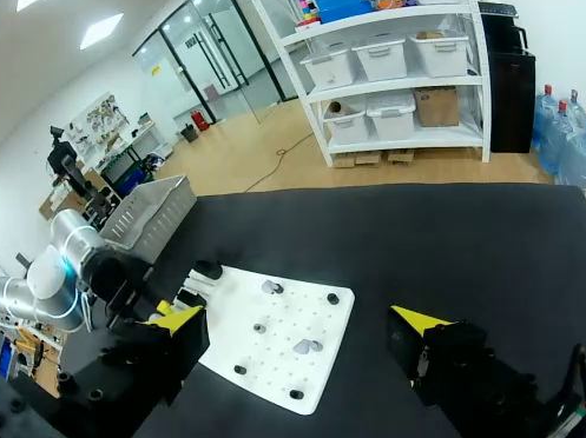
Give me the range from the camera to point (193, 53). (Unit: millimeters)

roughly 3290 mm

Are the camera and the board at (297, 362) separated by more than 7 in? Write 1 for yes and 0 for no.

1

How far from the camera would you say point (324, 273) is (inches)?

roughly 12.7 in

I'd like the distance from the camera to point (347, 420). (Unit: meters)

roughly 0.184 m

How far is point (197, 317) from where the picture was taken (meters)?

roughly 0.093 m

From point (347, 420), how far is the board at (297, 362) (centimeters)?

roughly 8.9 cm

